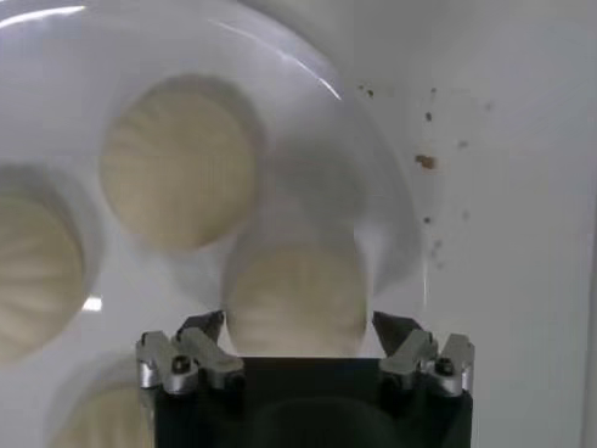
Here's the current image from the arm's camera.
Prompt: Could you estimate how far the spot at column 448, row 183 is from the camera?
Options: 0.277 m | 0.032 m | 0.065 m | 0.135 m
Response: 0.277 m

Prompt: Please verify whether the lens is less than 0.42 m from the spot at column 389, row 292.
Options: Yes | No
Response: Yes

